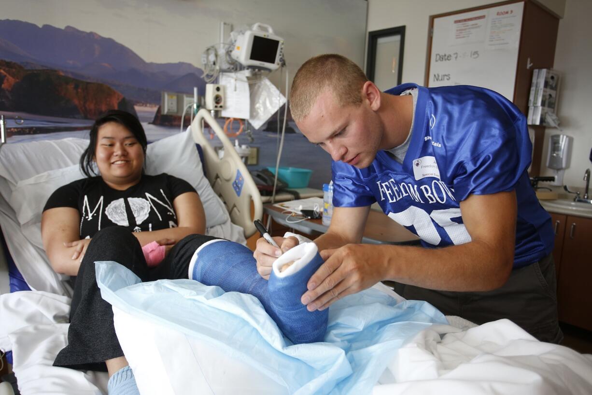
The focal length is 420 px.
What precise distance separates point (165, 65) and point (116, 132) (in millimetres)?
912

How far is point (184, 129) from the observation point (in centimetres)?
269

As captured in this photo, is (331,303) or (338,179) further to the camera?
(338,179)

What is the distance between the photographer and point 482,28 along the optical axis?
290 cm

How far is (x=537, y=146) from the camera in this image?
9.78 feet

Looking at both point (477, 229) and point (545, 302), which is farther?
point (545, 302)

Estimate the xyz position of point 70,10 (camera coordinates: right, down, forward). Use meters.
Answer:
(-1.15, -0.95, 2.13)

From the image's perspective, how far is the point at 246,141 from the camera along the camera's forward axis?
3.01 metres

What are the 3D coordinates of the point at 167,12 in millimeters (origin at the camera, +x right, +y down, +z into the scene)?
(-764, -1095, 2479)

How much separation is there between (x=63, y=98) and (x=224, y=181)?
929 mm

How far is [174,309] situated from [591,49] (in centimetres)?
317

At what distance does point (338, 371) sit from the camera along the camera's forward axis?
0.78m

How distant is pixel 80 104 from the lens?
7.33 feet

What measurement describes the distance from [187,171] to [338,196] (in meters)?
1.13

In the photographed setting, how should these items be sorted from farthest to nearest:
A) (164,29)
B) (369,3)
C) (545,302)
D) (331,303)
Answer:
1. (369,3)
2. (164,29)
3. (545,302)
4. (331,303)

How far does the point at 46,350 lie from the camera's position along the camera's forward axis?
1115 millimetres

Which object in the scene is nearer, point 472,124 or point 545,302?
point 472,124

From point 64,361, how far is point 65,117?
1.57 meters

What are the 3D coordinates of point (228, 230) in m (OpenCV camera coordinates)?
(-0.34, 0.17, 2.11)

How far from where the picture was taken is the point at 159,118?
101 inches

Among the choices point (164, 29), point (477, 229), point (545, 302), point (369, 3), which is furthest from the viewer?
point (369, 3)

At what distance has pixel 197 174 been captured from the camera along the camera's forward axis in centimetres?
223

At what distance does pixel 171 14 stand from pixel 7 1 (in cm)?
83
